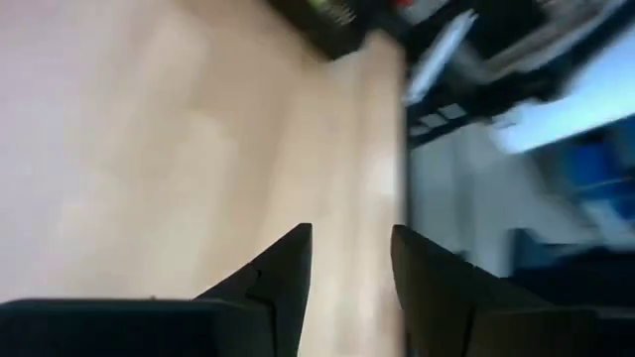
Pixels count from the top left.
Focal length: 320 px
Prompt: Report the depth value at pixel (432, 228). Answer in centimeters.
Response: approximately 197.0 centimeters

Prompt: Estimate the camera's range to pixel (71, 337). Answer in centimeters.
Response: approximately 3.6 centimeters

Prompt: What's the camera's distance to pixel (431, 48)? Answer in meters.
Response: approximately 0.526 meters

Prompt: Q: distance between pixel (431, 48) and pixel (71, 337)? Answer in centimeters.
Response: approximately 58.4 centimeters

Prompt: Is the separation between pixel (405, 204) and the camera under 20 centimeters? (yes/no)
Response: no

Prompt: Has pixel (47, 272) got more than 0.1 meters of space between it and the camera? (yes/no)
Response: yes

